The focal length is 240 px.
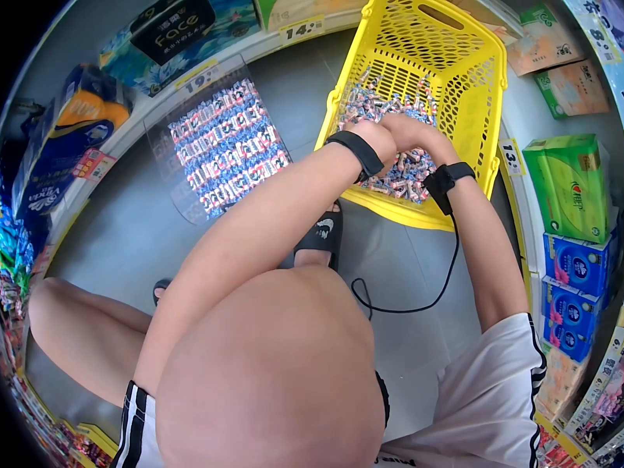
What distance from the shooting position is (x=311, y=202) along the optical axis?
20.7cm

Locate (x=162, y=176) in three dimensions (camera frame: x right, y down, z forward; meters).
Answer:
(-0.364, -0.140, 0.486)

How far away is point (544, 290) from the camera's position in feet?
1.532

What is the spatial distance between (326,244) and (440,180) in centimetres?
28.1

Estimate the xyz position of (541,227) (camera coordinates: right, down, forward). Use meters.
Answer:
(0.649, -0.029, 0.451)

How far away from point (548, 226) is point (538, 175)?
165 millimetres

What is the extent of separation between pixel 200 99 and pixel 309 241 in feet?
1.431

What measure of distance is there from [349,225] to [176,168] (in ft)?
1.471

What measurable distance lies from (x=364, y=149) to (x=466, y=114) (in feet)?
1.198

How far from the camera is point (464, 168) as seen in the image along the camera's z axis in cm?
26.4

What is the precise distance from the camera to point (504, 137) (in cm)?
41.5

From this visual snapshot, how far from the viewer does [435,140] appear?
293 mm

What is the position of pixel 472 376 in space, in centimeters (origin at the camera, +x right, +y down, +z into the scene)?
(18.3, 16.8, 19.7)

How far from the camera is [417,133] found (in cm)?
30.9

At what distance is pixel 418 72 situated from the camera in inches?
19.40

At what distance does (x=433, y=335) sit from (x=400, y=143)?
0.643 meters

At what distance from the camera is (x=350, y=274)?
60.4 centimetres

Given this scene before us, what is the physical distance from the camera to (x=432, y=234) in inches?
23.23
